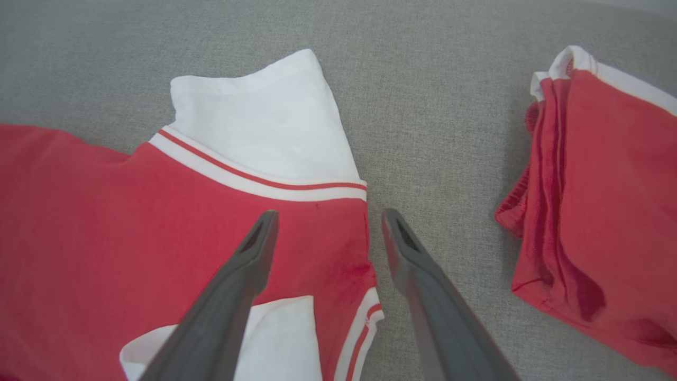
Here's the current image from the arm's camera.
1. Am I right that pixel [623, 203] is closer to the camera than pixel [182, 198], or not? True or false?
true
2. Could you estimate how far pixel [172, 191] is from the camera?
178 millimeters
3. How far off is pixel [492, 209] from whoever took this picture?
173 millimeters
4. what depth is pixel [474, 192] at
176 millimeters
